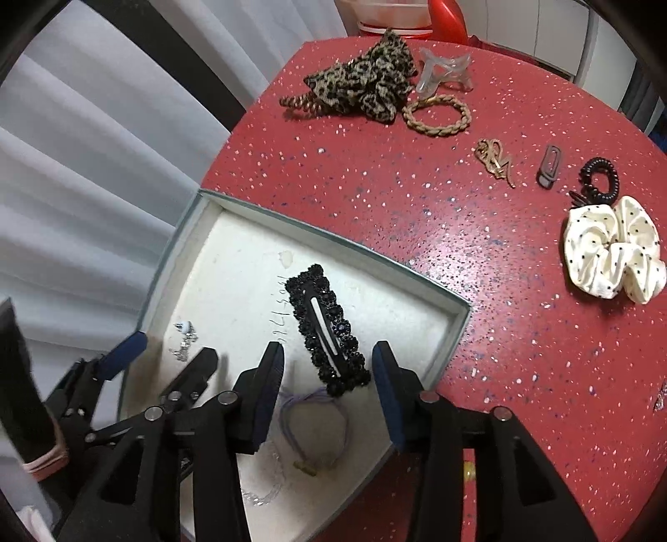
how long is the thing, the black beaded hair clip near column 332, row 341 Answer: About 7.7 centimetres
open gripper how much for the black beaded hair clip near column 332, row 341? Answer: About 2.9 centimetres
